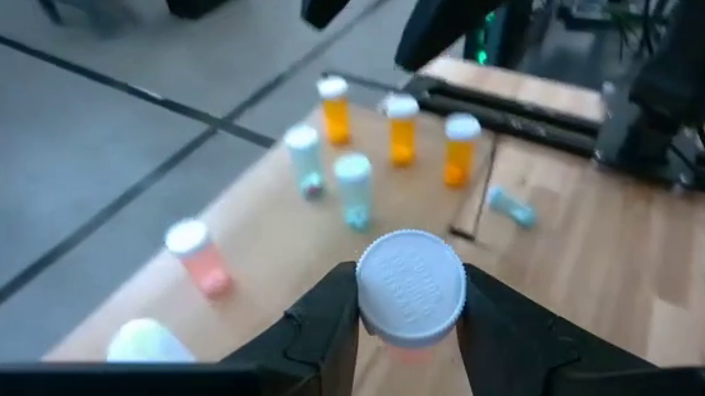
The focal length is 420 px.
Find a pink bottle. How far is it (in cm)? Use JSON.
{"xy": [201, 258], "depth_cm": 27.2}
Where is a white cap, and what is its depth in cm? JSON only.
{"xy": [411, 285], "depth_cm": 9.5}
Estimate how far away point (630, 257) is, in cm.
48.6
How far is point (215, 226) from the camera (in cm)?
35.0
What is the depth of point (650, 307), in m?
0.442
